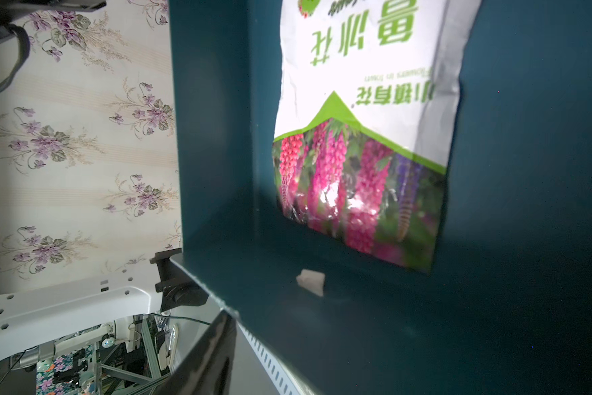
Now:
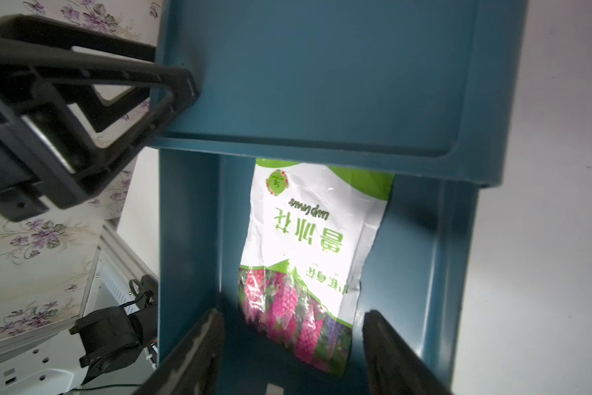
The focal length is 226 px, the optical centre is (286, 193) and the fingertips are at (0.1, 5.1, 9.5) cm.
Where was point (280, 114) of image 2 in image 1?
out of view
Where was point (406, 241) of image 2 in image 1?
out of view
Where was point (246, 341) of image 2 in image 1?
[283, 237]
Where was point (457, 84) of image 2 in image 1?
out of view
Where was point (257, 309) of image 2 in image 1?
[296, 193]
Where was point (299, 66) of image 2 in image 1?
out of view
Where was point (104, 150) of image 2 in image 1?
out of view
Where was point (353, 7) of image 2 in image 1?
out of view
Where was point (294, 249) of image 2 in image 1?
[338, 73]
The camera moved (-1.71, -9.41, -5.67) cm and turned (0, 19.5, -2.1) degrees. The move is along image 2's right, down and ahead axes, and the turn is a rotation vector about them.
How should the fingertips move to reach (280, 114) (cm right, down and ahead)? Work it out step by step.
In image 1: out of view, so can't triangulate
Depth by eye ≈ 11.1 cm
Right of the camera ≈ -0.3 cm
Down from the camera ≈ -3.6 cm
From the fingertips = (right, down, depth) - fingertips = (-0.3, -3.6, 11.1) - (0.1, 5.1, 9.5) = (-0.4, -8.7, 1.6) cm
Is that point where the fingertips would close? no
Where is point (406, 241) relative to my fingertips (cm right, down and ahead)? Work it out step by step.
In image 1: out of view, so can't triangulate
Depth by eye ≈ 14.2 cm
Right of the camera ≈ 7.5 cm
Down from the camera ≈ 2.8 cm
From the fingertips = (right, down, depth) - fingertips = (7.5, 2.8, 14.2) - (0.1, 5.1, 9.5) = (7.4, -2.3, 4.7) cm
Is that point where the fingertips would close? no
